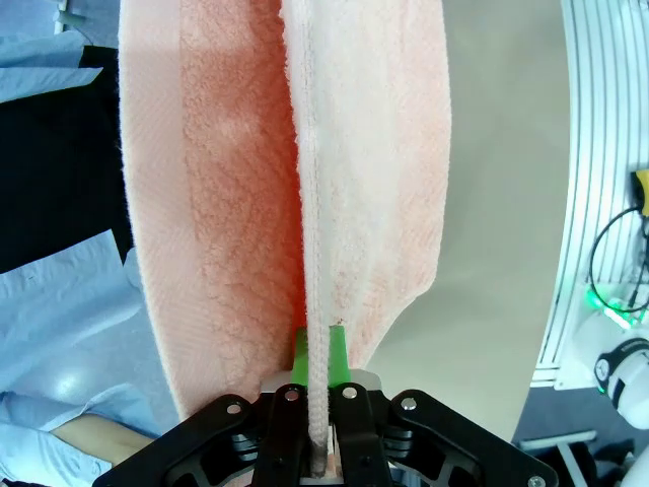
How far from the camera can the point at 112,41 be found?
385 mm

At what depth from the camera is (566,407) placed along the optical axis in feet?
4.932

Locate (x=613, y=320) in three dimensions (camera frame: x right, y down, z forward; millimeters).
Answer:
(535, 131, 523)

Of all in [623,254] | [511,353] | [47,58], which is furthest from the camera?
[623,254]

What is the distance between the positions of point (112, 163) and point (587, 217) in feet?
2.542

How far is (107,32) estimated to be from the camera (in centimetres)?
37.2

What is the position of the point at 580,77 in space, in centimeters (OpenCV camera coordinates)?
(44.1, -29.5, 47.3)

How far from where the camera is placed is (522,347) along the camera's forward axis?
47.3 cm

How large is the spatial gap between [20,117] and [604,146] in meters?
0.867

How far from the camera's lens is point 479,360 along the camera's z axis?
19.20 inches

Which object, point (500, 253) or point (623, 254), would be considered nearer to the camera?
point (500, 253)

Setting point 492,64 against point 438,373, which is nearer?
point 492,64

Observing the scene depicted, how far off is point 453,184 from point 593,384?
51.9 cm

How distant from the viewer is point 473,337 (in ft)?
1.568

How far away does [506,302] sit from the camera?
458mm

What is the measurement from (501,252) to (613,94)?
401mm

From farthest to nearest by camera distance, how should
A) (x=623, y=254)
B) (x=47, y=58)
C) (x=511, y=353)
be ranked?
1. (x=623, y=254)
2. (x=511, y=353)
3. (x=47, y=58)

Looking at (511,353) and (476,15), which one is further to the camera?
(511,353)

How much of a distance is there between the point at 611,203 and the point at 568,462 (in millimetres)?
1654

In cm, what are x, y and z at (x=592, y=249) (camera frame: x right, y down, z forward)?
(49.7, 0.0, 55.4)

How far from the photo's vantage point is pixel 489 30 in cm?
36.2

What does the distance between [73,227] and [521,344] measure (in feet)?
2.091

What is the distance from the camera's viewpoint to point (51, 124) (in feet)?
1.109
